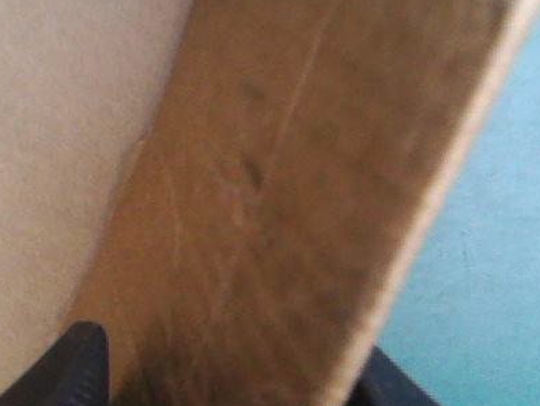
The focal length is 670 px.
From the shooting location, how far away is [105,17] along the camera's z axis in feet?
0.516

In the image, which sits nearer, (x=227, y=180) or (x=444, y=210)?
(x=227, y=180)

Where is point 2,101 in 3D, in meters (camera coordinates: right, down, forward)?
(-0.066, -0.025, 0.160)

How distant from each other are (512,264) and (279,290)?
109mm

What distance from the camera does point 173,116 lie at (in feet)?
0.473

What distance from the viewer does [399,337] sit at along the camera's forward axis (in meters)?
0.185

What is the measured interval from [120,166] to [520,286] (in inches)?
4.26

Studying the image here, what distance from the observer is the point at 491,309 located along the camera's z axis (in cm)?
18.5

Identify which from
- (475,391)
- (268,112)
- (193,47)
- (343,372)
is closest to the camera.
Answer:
(343,372)

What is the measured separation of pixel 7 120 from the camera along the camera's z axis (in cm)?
16.2

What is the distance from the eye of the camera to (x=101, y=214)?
0.168 m

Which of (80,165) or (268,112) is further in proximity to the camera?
(80,165)

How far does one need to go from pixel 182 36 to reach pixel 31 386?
9.4 cm

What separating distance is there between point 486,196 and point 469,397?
0.056 meters

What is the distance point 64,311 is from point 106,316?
0.033m

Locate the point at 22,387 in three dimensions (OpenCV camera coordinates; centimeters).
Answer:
(-3.4, 2.5, 9.1)

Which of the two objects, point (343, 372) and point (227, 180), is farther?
point (227, 180)

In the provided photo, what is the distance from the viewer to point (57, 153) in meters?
0.165

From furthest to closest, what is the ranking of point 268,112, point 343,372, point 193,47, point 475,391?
point 475,391
point 193,47
point 268,112
point 343,372

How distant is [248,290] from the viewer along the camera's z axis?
0.097 metres

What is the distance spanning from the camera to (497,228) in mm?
179

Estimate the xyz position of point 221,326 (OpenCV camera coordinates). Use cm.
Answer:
(-0.7, 1.9, 10.2)
